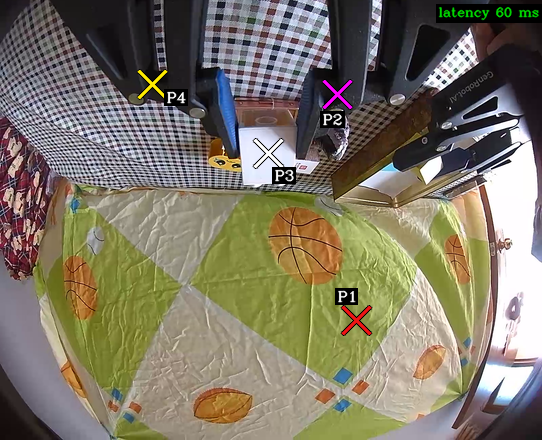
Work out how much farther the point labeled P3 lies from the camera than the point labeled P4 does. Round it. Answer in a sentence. The extra depth of the point labeled P3 over the point labeled P4 is 5 cm.
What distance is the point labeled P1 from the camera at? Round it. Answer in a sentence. The estimated depth of the point labeled P1 from the camera is 37 cm.
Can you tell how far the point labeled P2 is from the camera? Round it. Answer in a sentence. The depth at the point labeled P2 is 7 cm.
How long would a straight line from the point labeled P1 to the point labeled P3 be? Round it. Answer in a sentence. The point labeled P1 and the point labeled P3 sit about 42 cm from each other.
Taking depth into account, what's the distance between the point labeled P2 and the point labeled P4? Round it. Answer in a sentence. The actual distance between the point labeled P2 and the point labeled P4 is close to 7 cm.
